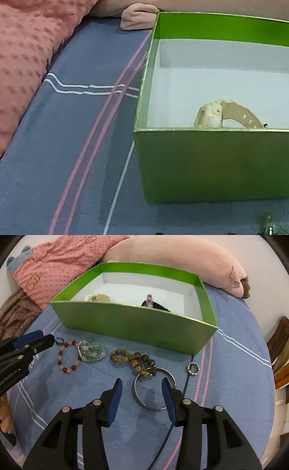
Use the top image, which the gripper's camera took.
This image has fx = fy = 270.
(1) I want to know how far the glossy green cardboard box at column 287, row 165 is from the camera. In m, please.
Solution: 0.15 metres.
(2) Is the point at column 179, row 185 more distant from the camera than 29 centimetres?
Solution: No.
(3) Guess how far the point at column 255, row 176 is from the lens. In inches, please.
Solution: 6 inches.
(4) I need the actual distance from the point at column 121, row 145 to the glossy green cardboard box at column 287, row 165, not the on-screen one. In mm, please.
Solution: 142 millimetres.
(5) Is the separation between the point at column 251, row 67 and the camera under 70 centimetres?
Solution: Yes.
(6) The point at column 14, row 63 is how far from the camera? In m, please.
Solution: 0.27 metres.
